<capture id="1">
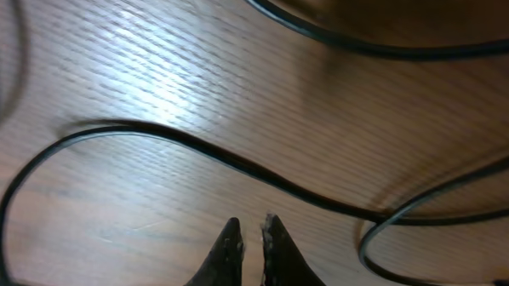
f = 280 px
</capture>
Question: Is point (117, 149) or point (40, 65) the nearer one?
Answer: Point (40, 65)

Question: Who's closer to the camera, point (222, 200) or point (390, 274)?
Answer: Point (222, 200)

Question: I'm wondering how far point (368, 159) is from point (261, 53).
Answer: About 3.2 inches

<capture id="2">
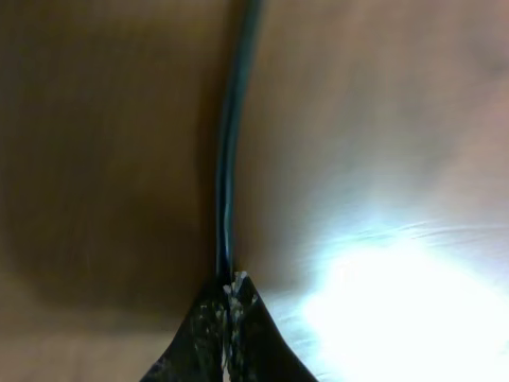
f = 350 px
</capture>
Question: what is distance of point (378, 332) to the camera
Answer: About 4.1 inches

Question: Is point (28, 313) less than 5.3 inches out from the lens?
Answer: Yes

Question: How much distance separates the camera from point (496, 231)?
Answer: About 4.0 inches

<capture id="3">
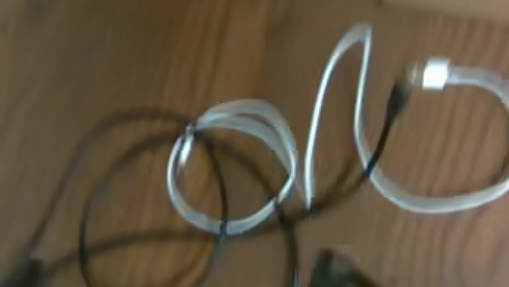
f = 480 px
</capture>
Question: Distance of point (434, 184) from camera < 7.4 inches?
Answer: No

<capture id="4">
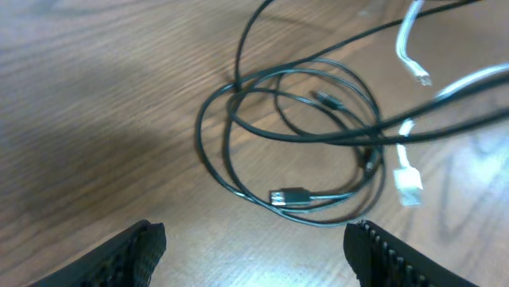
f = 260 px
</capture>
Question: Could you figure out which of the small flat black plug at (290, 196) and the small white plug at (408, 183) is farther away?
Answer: The small white plug

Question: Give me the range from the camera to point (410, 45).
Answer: About 15.6 inches

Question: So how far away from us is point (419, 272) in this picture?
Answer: About 2.4 inches

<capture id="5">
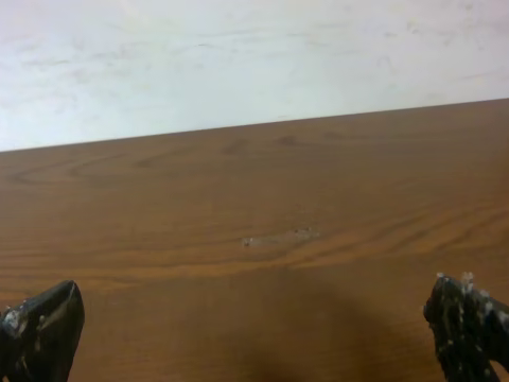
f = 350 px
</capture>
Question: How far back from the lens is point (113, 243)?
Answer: About 14.7 inches

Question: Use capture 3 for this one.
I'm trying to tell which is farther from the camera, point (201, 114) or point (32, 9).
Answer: Point (32, 9)

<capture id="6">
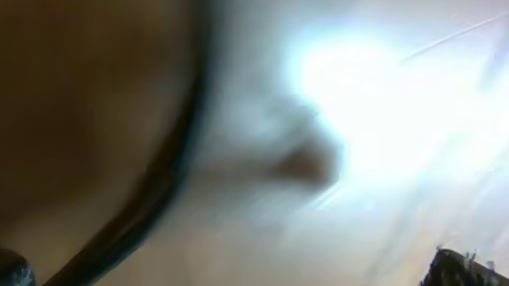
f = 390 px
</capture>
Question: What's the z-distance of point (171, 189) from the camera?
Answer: About 3.8 inches

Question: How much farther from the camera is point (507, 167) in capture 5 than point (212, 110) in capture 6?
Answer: 14.0 inches

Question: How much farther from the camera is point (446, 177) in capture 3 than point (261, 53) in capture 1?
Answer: 9.5 inches

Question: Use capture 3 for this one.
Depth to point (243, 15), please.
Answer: About 16.0 inches

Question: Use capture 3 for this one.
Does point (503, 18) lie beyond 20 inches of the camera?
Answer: No

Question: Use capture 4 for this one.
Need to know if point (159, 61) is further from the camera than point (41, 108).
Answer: Yes

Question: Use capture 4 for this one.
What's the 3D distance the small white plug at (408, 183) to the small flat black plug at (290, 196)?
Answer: About 6.0 inches

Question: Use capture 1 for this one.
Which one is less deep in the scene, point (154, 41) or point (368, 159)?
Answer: Point (154, 41)

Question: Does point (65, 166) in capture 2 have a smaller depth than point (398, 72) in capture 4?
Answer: Yes

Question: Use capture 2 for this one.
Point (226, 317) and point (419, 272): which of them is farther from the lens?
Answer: Point (419, 272)

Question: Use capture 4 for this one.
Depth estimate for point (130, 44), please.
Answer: About 11.1 inches

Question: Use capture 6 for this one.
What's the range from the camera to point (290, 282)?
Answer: About 5.0 inches

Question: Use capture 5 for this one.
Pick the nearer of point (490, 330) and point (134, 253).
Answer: Point (490, 330)

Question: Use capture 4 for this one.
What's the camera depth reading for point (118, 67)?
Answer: About 10.6 inches

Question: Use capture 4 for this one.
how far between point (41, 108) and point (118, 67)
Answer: About 3.1 inches

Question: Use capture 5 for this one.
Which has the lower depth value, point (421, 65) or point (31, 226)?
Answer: Point (31, 226)

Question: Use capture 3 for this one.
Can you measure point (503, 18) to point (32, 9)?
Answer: About 16.3 inches

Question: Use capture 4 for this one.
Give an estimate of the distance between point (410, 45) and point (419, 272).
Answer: About 17.0 inches

